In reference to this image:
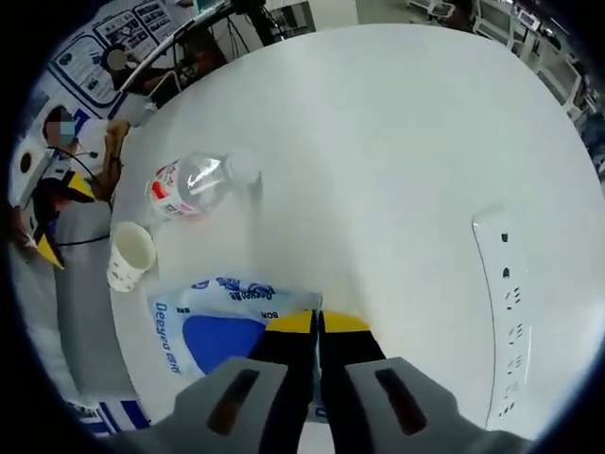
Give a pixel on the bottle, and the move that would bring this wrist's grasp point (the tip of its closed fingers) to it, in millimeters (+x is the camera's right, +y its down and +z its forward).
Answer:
[194,182], offset (-117, -89, 25)

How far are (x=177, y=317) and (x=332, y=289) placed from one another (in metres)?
0.164

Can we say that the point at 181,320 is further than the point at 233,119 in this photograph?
No

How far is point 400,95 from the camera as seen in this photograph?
190 mm

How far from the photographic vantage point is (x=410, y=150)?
0.167 m

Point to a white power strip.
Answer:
[506,312]

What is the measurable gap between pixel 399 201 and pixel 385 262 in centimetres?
5.2

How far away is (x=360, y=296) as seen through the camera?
0.469 ft

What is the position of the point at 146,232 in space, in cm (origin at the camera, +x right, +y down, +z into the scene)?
(-23.1, 1.7, 20.3)

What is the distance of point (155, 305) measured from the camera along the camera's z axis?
0.520 feet

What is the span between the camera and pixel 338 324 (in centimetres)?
9.1

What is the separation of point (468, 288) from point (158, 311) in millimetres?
310

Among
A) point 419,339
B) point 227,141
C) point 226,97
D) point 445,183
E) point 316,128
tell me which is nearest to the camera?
point 419,339

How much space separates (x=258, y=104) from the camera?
0.231 m

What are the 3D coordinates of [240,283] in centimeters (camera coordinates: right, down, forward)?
(-5.7, 5.0, 14.5)

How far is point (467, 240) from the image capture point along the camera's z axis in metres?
0.134

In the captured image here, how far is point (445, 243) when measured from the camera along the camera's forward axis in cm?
13.8

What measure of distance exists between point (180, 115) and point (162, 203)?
25.3 cm

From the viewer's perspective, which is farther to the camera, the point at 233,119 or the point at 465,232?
the point at 233,119

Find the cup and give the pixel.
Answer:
(129,256)

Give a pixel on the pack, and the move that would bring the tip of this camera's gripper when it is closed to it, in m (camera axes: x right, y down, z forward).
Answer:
(213, 326), offset (-0.100, 0.039, 0.015)
